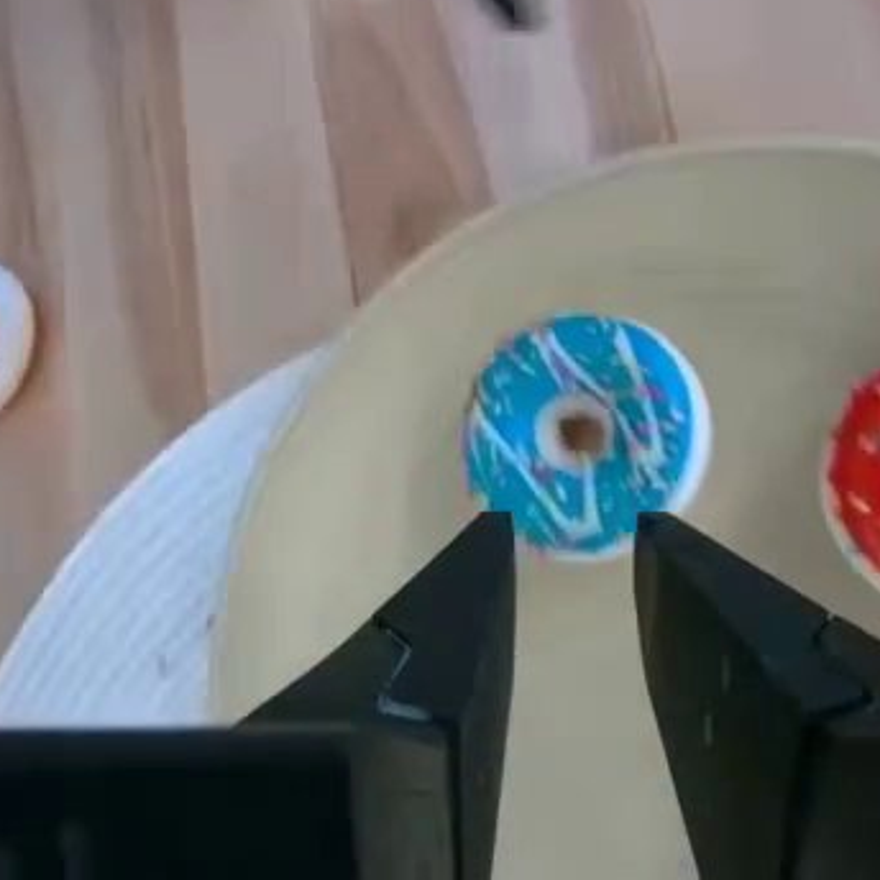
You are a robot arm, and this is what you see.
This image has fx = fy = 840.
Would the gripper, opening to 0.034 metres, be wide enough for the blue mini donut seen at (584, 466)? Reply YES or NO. NO.
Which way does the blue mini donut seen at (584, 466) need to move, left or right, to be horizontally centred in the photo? left
